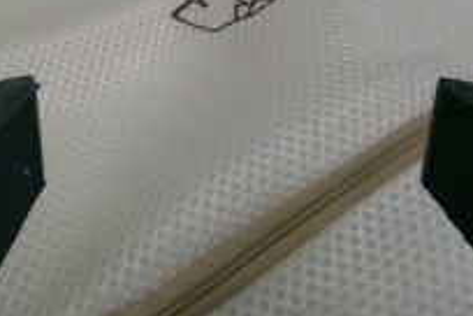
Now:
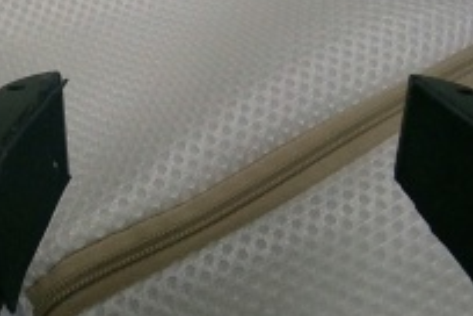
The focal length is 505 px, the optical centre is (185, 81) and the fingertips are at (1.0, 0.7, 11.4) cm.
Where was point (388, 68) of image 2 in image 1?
[344, 141]
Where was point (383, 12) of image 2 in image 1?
[335, 89]
